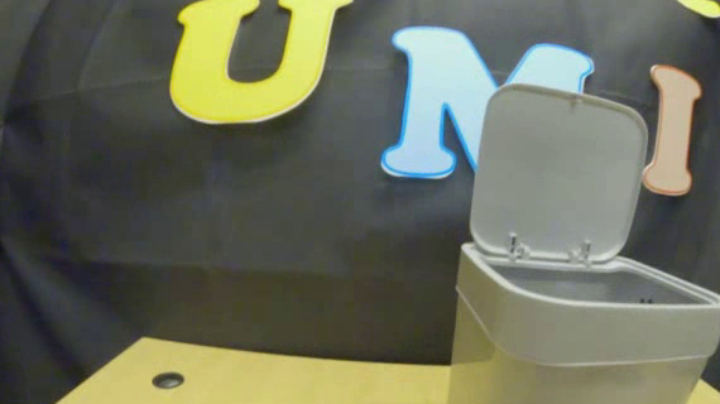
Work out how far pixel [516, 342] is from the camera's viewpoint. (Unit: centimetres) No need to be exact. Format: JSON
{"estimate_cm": 24}
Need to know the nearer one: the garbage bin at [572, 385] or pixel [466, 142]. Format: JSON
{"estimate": "garbage bin at [572, 385]"}
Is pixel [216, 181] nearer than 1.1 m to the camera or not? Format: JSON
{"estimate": true}
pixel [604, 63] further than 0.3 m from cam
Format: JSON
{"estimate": true}
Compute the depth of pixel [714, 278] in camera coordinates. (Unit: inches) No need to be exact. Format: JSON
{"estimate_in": 27}
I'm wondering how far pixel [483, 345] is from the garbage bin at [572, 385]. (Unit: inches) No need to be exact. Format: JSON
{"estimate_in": 4}
